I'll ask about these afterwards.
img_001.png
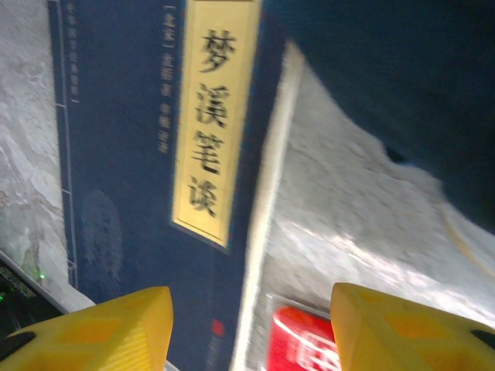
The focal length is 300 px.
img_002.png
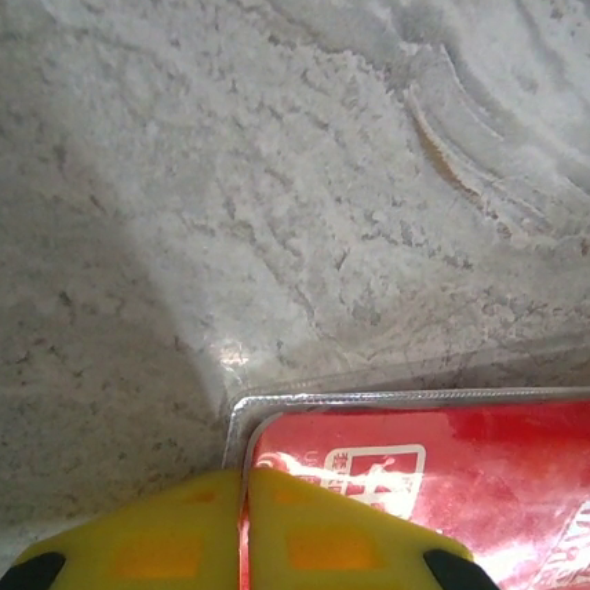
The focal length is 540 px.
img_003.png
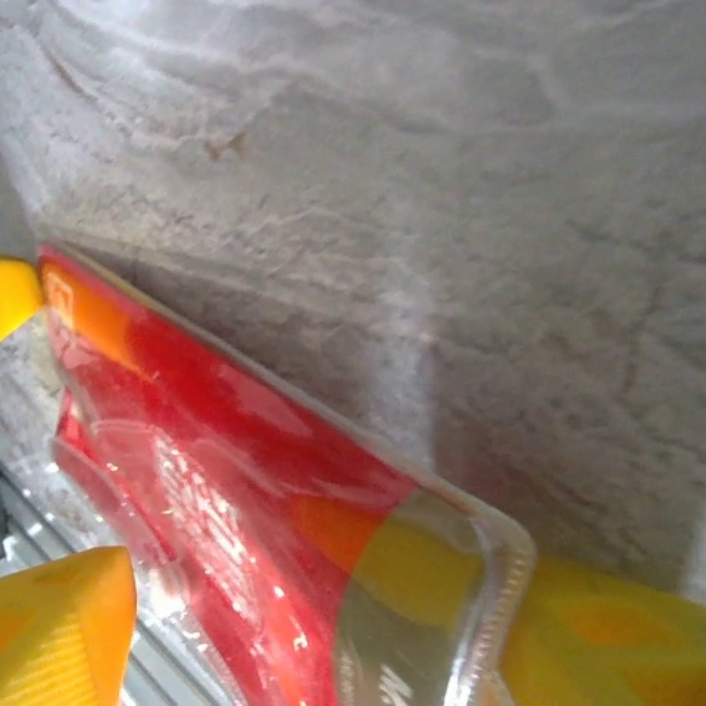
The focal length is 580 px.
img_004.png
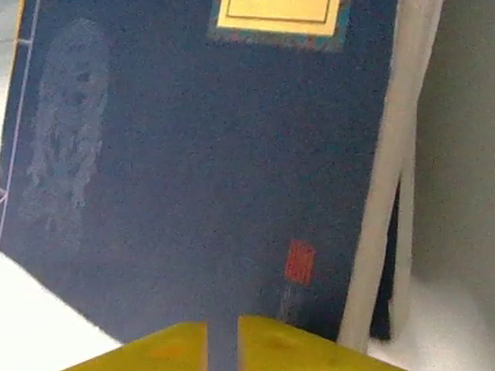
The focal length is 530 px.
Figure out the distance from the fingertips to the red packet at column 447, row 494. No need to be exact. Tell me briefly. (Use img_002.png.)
About 5 centimeters.
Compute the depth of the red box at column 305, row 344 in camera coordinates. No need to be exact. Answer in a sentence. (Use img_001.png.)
The depth is 12 centimeters.
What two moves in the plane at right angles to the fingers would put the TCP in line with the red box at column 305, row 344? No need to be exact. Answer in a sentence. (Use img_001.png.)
It needs 2 centimeters right and 4 centimeters down.
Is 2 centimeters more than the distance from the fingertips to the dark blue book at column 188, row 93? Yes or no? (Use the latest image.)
No.
